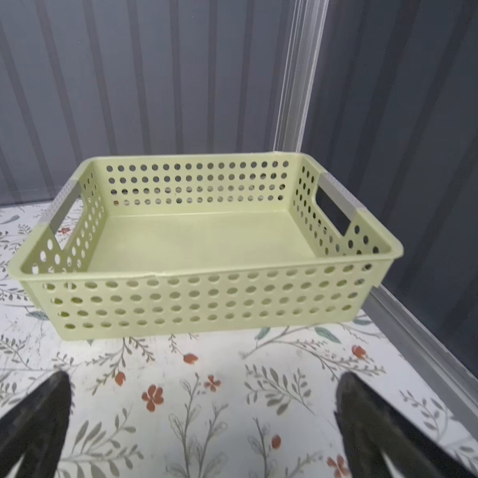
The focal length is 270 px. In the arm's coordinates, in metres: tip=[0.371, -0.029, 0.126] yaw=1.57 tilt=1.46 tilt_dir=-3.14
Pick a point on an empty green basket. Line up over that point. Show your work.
Empty green basket: at (208, 302)
Spot straight below the gripper: below the image
Error right in the image: about 0.006 m
Error up in the image: about 0.100 m
Image right, in the arm's axes = (cos(yaw), sin(yaw)) = (cos(1.57), sin(1.57)) = (0.001, 1.000)
Image up, in the arm's axes = (-sin(yaw), cos(yaw)) = (-1.000, 0.001)
Move = error right * image right + error up * image up = 0.006 * (0.001, 1.000) + 0.100 * (-1.000, 0.001) = (-0.100, 0.006) m
Target = tip + move = (0.371, -0.029) + (-0.100, 0.006) = (0.271, -0.023) m
Distance to move = sqrt((-0.100)^2 + 0.006^2) = 0.100 m
Lined up to begin with (within 0.02 m)? 0.100 >= 0.02, so no
